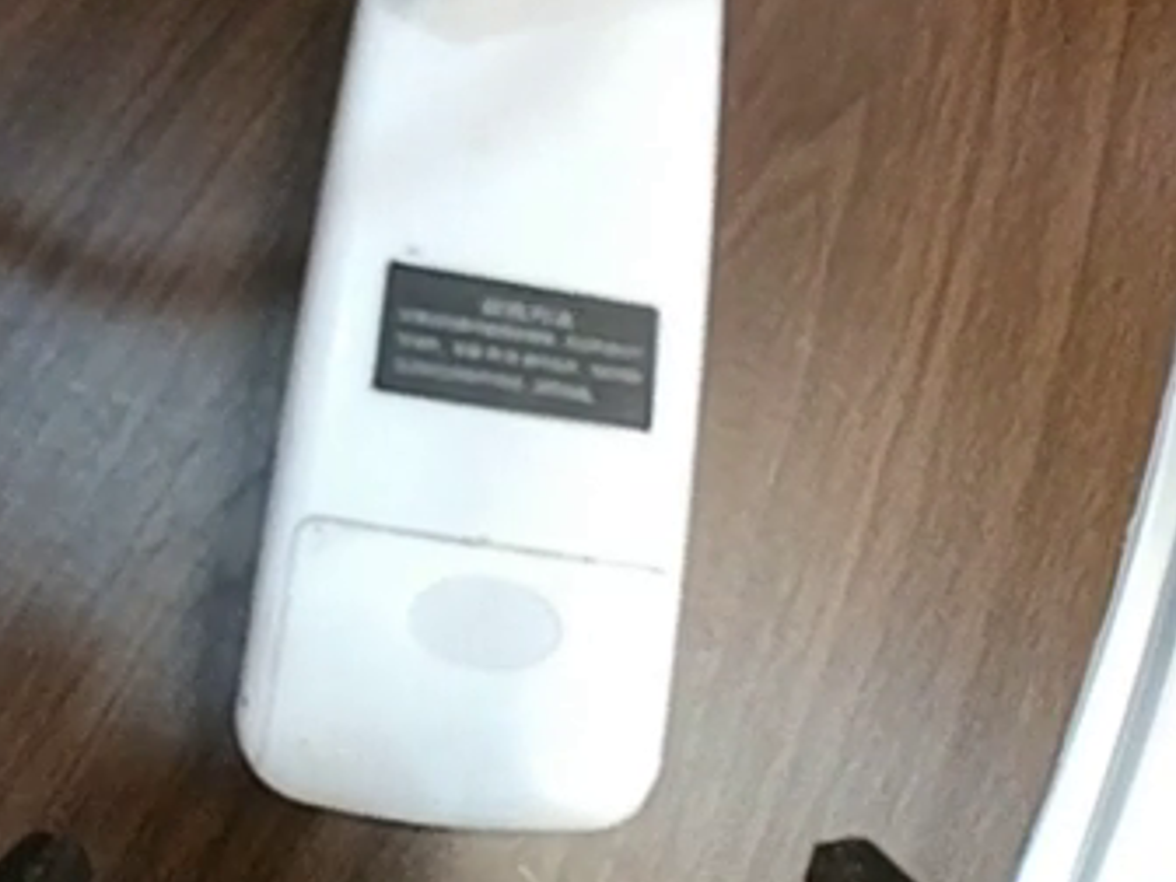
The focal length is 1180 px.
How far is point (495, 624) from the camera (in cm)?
14.0
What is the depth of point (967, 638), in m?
0.174
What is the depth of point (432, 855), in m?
0.146
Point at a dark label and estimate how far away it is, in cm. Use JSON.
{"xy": [463, 337], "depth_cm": 14.8}
